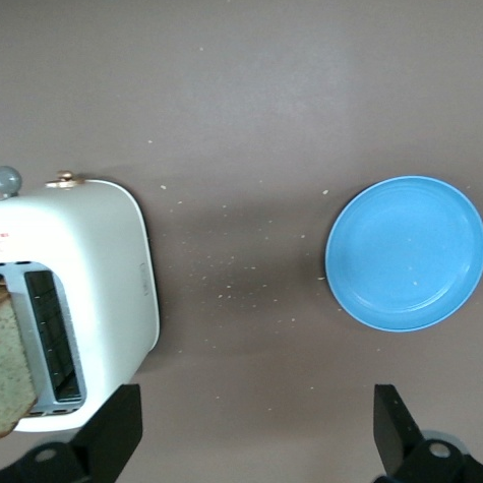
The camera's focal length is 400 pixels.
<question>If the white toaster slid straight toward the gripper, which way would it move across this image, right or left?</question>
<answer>Right.</answer>
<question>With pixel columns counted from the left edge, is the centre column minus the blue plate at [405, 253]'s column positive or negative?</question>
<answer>Negative.</answer>
